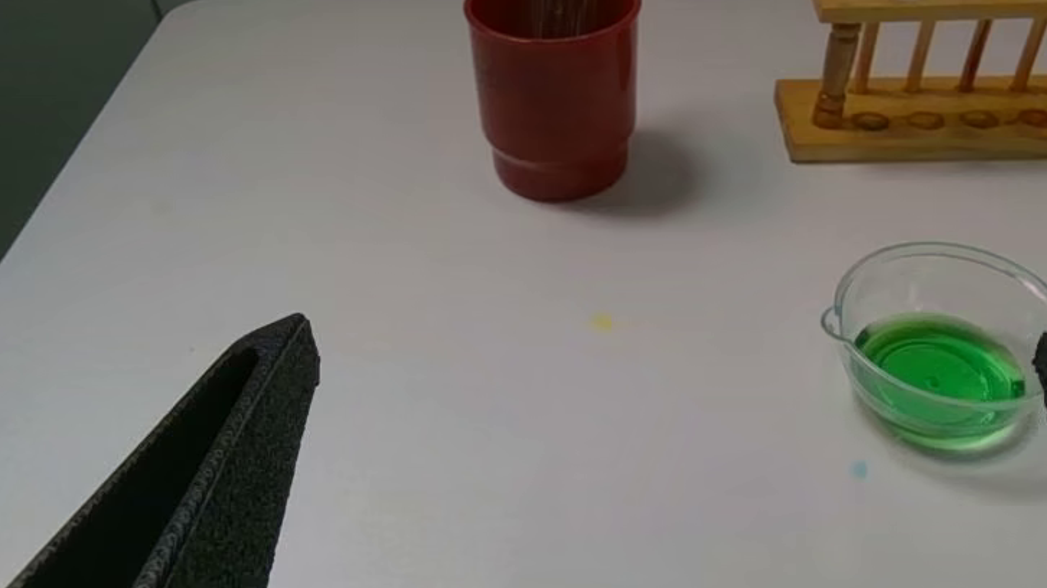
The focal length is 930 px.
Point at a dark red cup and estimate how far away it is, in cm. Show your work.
Position in the image: (550, 56)
Edge pixels: (476, 82), (633, 82)
Span in the image = 633 - 476 = 157 px
Physical span ≈ 7.3 cm
Distance from the camera = focal length * physical span / span in the image = 930 * 7.3 / 157 = 43.2 cm
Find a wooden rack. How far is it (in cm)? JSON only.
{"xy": [858, 117], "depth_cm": 49.4}
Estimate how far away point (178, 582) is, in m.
0.08
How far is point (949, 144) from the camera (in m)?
0.48
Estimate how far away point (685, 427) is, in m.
0.36
